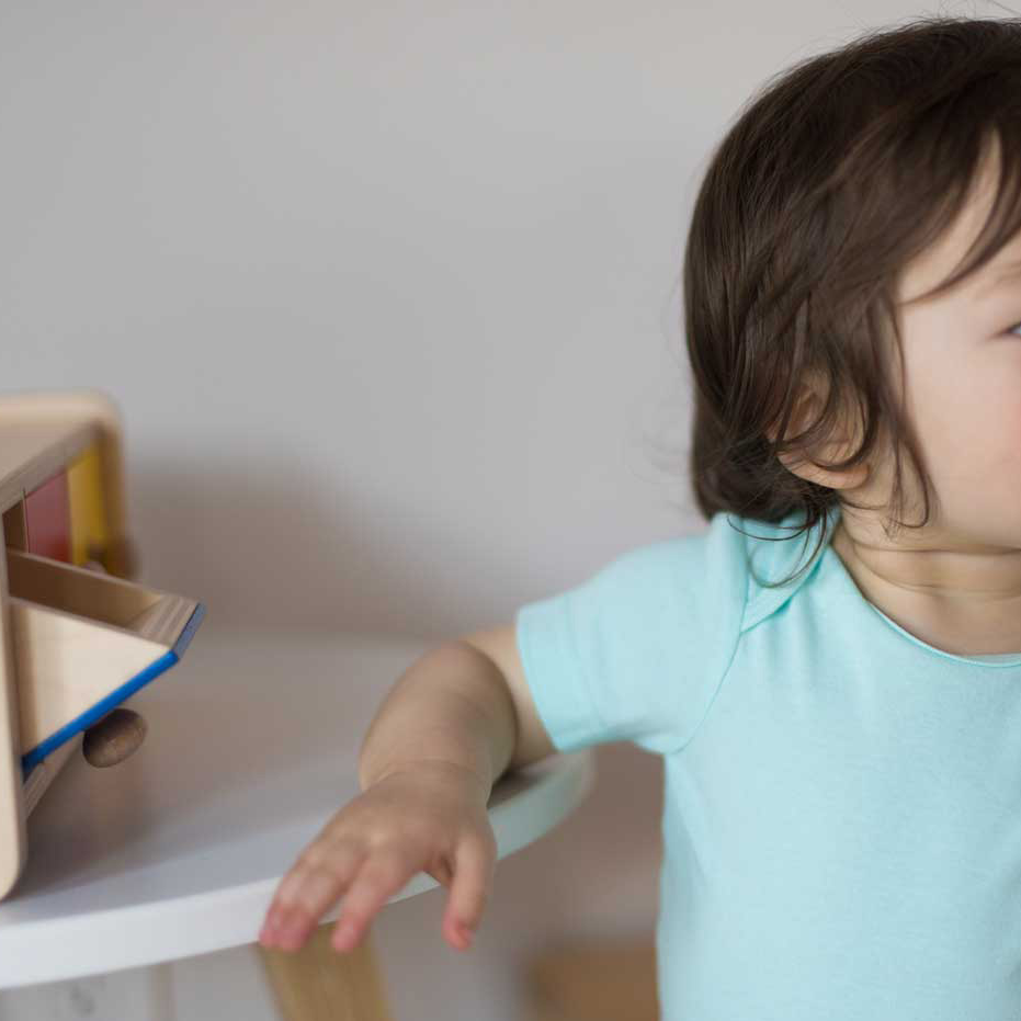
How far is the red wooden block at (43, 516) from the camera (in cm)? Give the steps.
Opposite edges: (57, 473), (66, 562)
Physical span ≈ 4.2 cm
Span in the image = √((66 − 57)² + (562 − 473)²) = 89 px
Focal length ≈ 1560 px
Depth = focal length × physical span / span in the image = 1560 × 4.2 / 89 = 73.6 cm
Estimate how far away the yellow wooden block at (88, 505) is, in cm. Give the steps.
Opposite edges: (91, 445), (97, 568)
Physical span ≈ 6.6 cm
Span in the image = √((97 − 91)² + (568 − 445)²) = 123 px
Depth = focal length × physical span / span in the image = 1560 × 6.6 / 123 = 83.7 cm
